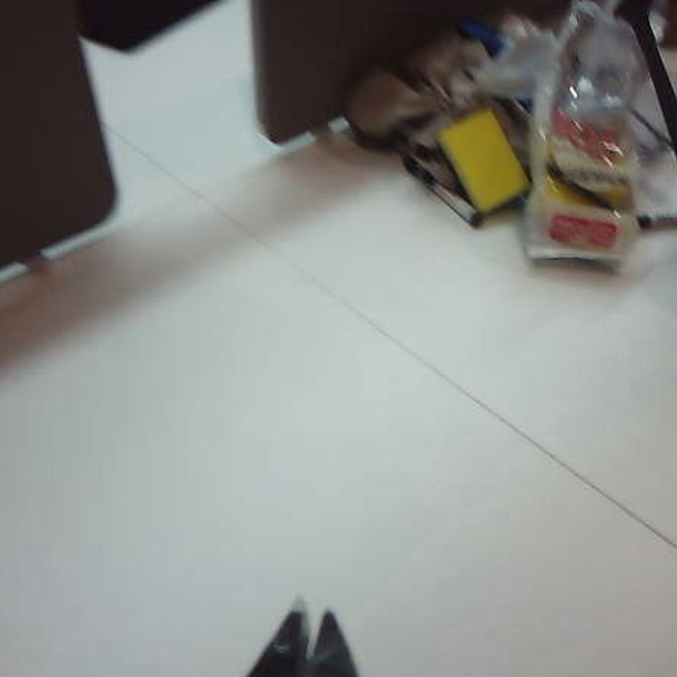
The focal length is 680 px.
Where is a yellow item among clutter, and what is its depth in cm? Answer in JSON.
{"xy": [476, 147], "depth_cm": 80.1}
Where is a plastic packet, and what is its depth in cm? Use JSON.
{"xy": [581, 212], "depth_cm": 73.6}
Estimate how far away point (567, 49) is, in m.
0.78
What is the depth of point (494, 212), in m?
0.83
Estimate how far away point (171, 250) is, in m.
0.73
